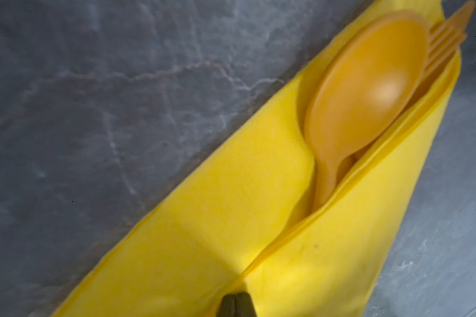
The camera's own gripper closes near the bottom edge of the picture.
the spoon at [366, 86] horizontal offset from tool tip (centimeters; use signs: + is right):
4.7
lateral move to align with the fork tines at [448, 39] (centimeters; positive means right):
8.5
end effector to the fork tines at [448, 39] axial (centimeters):
3.5
